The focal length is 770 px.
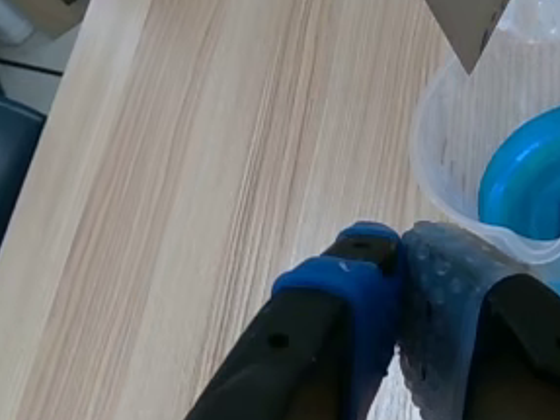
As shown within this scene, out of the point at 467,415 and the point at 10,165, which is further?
the point at 10,165

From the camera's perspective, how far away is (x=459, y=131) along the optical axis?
0.970ft

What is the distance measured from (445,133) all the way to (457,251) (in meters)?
0.180

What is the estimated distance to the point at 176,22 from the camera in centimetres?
56.3

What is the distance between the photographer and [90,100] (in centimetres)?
57.1

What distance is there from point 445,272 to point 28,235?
46.2 cm

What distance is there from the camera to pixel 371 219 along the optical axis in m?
0.382

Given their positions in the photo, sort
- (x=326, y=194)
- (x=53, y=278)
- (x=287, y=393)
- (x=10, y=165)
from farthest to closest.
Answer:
(x=10, y=165), (x=53, y=278), (x=326, y=194), (x=287, y=393)

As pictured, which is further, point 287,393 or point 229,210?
point 229,210

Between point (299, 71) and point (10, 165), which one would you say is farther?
point (10, 165)

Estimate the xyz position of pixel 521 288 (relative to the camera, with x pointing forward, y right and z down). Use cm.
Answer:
(10.2, 3.3, 1.1)

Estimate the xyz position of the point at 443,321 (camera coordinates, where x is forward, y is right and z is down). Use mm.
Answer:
(112, 24, 17)

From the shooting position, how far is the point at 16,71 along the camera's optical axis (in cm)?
230.7

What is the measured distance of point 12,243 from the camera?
1.759 feet

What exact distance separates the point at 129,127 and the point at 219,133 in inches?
3.29

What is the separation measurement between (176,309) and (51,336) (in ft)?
0.311

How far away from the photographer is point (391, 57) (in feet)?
1.409

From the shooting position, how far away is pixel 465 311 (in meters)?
0.105

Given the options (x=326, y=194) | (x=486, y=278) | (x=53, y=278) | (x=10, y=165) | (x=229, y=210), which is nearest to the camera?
(x=486, y=278)

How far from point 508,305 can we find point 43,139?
527 millimetres

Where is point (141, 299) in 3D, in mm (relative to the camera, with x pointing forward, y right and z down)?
(442, -79, 52)

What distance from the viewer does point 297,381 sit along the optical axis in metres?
0.085

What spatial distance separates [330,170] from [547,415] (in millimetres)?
330
